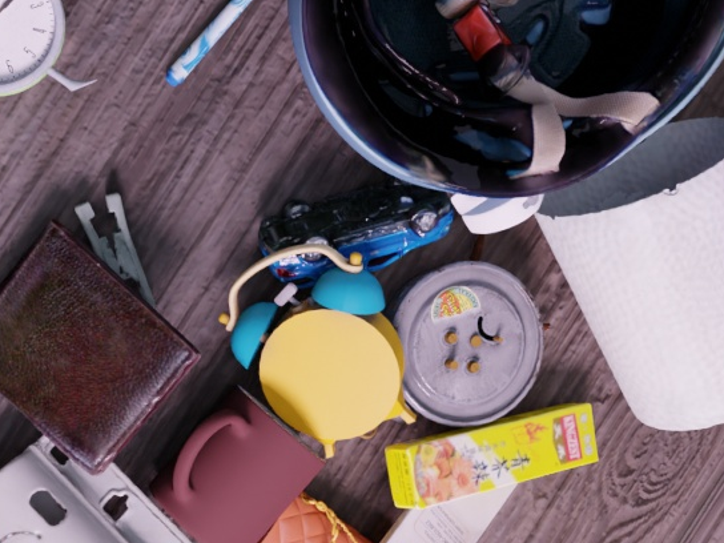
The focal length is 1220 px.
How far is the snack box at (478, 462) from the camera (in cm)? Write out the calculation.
Edge pixels: (388, 479), (595, 431)
True size ≈ 13.7 cm
Size in the image = √((595 − 388)² + (479 − 431)²) = 212 px
Distance = focal length × true size / size in the image = 1220 × 13.7 / 212 = 78.8 cm
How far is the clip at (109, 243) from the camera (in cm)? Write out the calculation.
Edge pixels: (114, 192), (152, 307)
True size ≈ 7.2 cm
Size in the image = √((152 − 114)² + (307 − 192)²) = 121 px
Distance = focal length × true size / size in the image = 1220 × 7.2 / 121 = 72.6 cm
